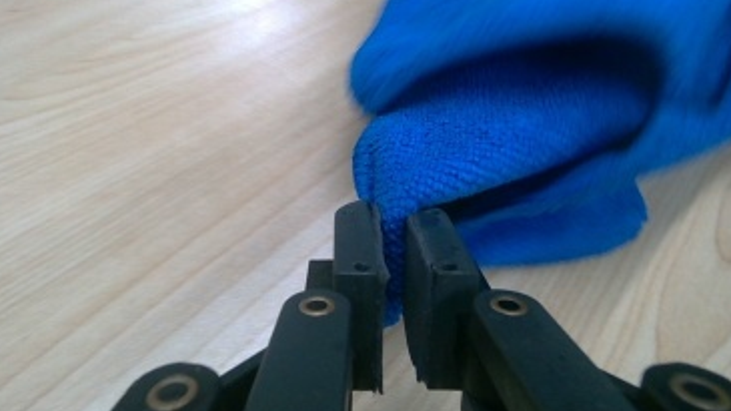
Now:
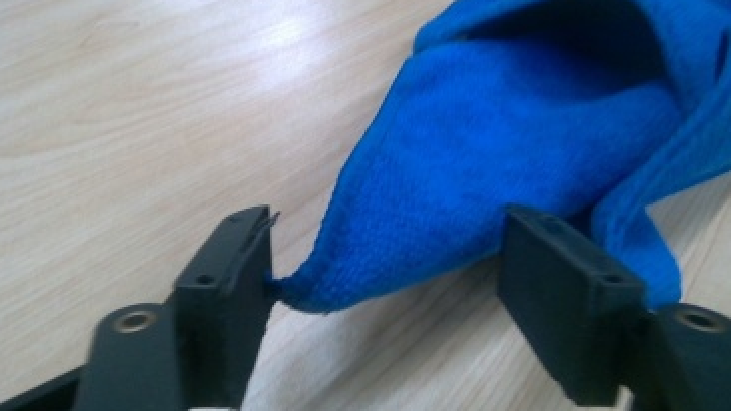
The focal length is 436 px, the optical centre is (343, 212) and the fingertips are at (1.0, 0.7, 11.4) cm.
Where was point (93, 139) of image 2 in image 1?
[27, 117]
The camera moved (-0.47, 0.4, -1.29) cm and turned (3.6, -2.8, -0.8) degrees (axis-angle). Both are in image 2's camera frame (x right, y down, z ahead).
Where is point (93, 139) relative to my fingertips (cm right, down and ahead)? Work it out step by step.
Match in image 1: (27, 117)
Lens distortion: small
Without the rotation = (27, 117) rotated by (-3.6, 2.8, 0.8) degrees = (63, 144)
Disparity in x = 63 - 93 = -30 px
Pixels from centre = 63 - 343 = -280 px
Depth = (focal length × move right - pixels from centre × move ahead) / disparity = (436 × (-0.47) - (-280) × (-1.29)) / (-30) = (-204.92 - 361.2) / (-30) = -566.12 / (-30) = 18.9 cm
Right of the camera = (x - centre x) × depth / focal length = (93 - 343) × 18.9 / 436 = -10.8 cm
Down from the camera = (y - centre y) × depth / focal length = (139 - 212) × 18.9 / 436 = -3.2 cm
Offset = (right, down, depth) - fingertips = (-10.8, -3.2, 18.9) - (1.0, 0.7, 11.4) = (-11.8, -3.9, 7.5) cm
Would the fingertips close on that exact spot? no
